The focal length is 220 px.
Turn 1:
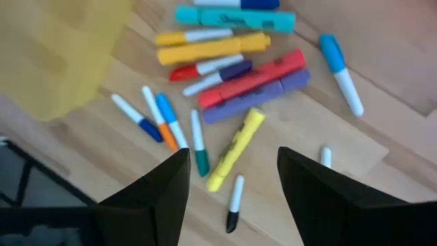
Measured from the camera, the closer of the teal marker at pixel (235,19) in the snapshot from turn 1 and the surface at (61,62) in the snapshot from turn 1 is the teal marker at pixel (235,19) in the snapshot from turn 1.
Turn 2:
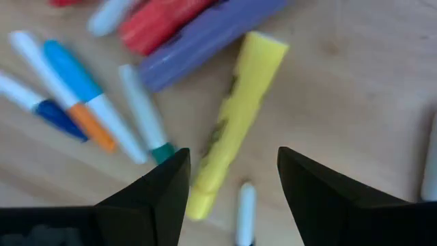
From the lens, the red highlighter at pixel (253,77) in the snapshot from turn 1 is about twenty-three centimetres away.
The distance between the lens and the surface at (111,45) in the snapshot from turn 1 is twenty-seven centimetres.
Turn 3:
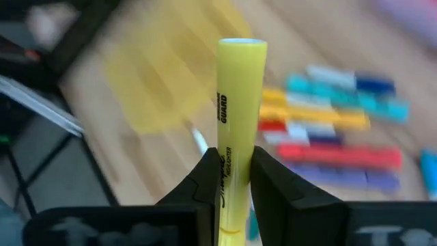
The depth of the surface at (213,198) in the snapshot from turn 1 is thirty centimetres.
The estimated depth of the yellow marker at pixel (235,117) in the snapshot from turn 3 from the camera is eight centimetres.
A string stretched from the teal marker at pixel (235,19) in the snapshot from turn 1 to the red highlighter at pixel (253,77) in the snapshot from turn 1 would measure six centimetres.
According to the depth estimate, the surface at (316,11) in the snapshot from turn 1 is twenty-one centimetres from the camera.
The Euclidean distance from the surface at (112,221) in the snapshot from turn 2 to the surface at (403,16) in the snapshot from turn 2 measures twelve centimetres.
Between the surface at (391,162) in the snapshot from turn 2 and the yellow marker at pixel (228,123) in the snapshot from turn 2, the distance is nine centimetres.
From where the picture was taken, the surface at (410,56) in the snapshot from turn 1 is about twenty centimetres away.
